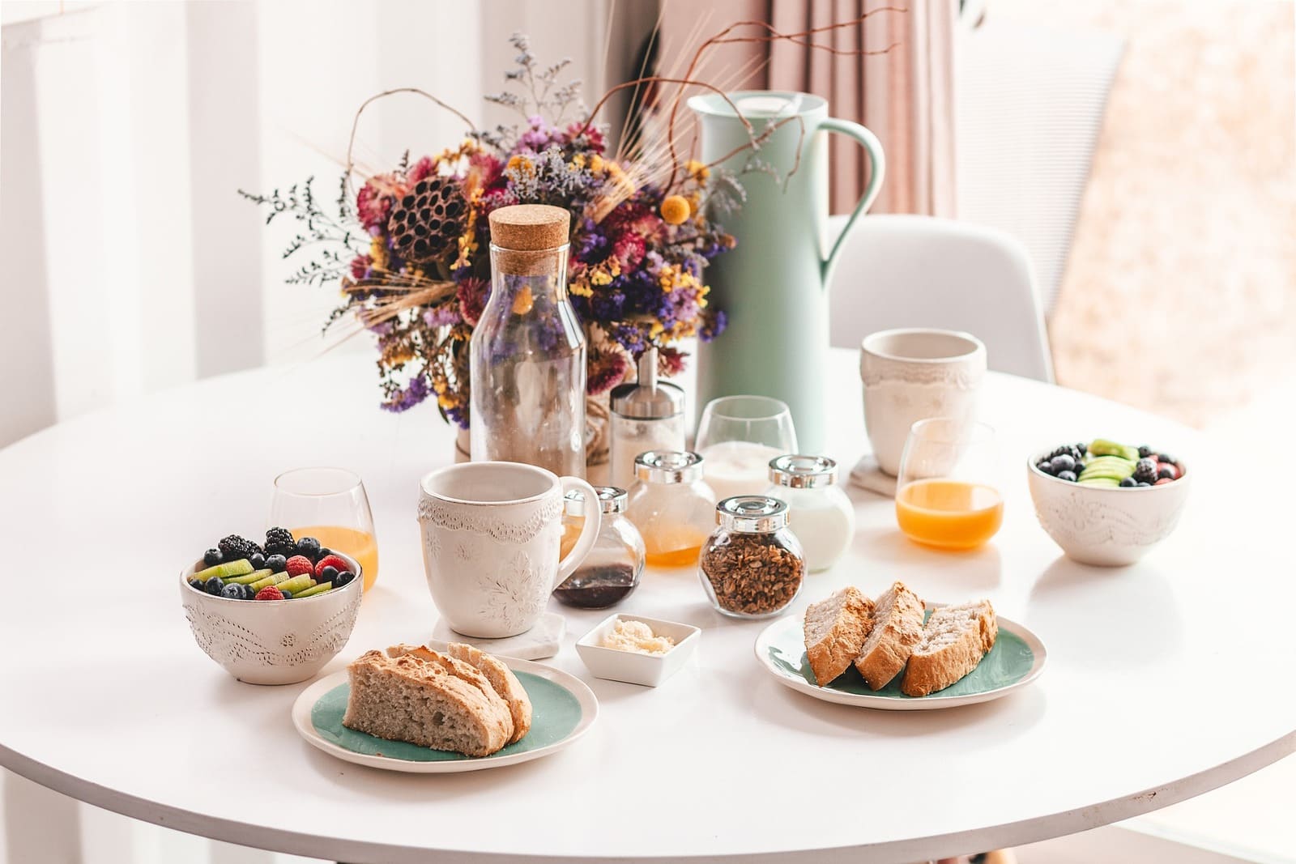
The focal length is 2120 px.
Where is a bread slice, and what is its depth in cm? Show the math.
Location: (427, 701)
Opposite edges: (350, 679), (512, 725)
Span in pixels = √((512 - 350)² + (725 - 679)²) = 168 px
Actual span ≈ 9.6 cm
Distance = focal length × actual span / span in pixels = 2120 × 9.6 / 168 = 121.1 cm
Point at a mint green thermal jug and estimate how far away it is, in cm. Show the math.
Location: (777, 254)
Opposite edges: (779, 91), (800, 449)
Span in pixels = √((800 - 779)² + (449 - 91)²) = 359 px
Actual span ≈ 27.6 cm
Distance = focal length × actual span / span in pixels = 2120 × 27.6 / 359 = 163.0 cm
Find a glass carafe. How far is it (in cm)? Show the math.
Location: (529, 347)
Opposite edges: (526, 205), (531, 464)
Span in pixels = √((531 - 526)² + (464 - 205)²) = 259 px
Actual span ≈ 17.9 cm
Distance = focal length × actual span / span in pixels = 2120 × 17.9 / 259 = 146.5 cm
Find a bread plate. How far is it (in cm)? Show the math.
Location: (360, 747)
Opposite edges: (298, 732), (596, 714)
Span in pixels = √((596 - 298)² + (732 - 714)²) = 299 px
Actual span ≈ 17.3 cm
Distance = focal length × actual span / span in pixels = 2120 × 17.3 / 299 = 122.7 cm
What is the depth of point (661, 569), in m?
1.482
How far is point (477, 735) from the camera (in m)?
1.183
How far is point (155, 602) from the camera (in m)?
1.407
